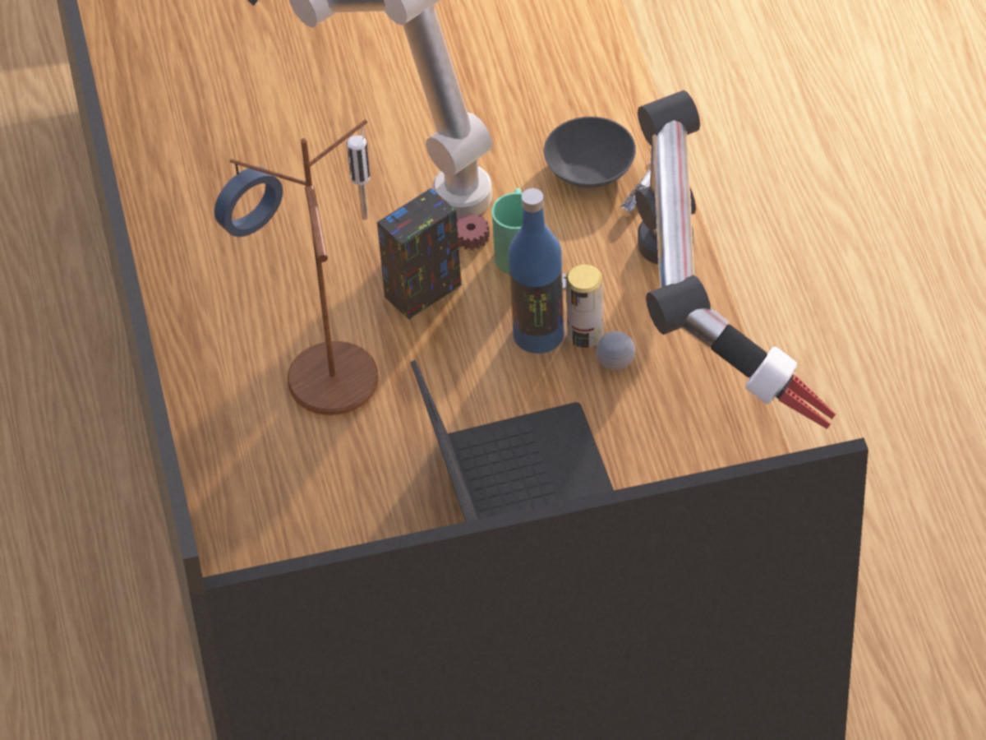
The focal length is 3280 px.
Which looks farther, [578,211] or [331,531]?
[578,211]

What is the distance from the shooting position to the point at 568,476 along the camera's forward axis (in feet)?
15.270

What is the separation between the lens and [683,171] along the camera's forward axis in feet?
15.222

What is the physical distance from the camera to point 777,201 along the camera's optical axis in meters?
5.990

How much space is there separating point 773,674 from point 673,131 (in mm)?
780

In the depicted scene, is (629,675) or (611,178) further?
(611,178)

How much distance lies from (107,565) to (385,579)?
1.427 m

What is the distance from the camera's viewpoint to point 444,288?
487.5cm

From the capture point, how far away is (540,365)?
480.0 cm

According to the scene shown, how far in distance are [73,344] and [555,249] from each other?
1.440 metres

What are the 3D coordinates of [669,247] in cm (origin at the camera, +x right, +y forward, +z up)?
(24.5, 457.2, 17.0)

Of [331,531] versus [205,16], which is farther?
[205,16]

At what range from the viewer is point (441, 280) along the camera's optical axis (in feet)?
15.940

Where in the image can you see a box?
[419, 253]

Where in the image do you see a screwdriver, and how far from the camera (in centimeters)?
[359, 168], 450.9 centimeters

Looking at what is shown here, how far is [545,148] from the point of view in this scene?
5017 millimetres

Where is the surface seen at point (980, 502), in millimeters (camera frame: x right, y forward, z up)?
(823, 5541, -224)

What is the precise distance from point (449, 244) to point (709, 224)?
1.235 metres

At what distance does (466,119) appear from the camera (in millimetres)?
4880
